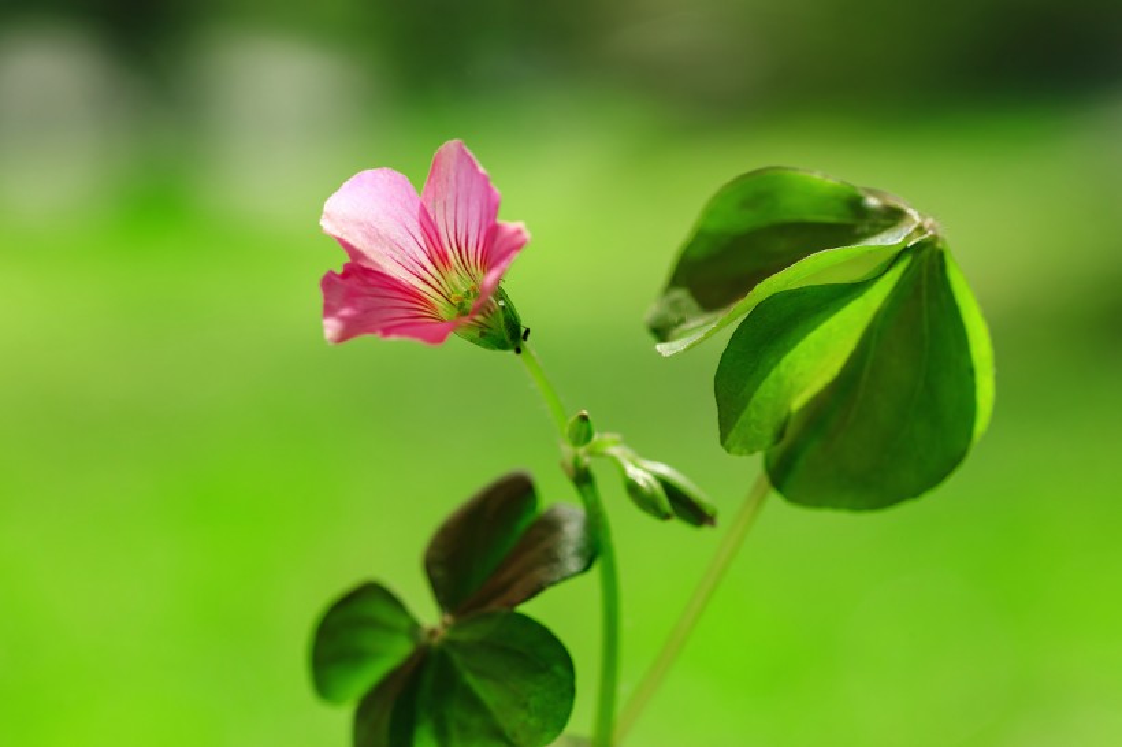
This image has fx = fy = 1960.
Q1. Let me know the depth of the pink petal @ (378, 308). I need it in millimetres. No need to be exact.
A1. 146 millimeters

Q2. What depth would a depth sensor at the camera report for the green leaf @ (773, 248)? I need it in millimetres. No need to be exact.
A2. 173 millimeters

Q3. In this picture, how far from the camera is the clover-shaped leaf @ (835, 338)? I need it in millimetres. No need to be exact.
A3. 161 millimeters

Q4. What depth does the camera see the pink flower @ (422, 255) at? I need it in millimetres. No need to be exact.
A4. 153 millimeters

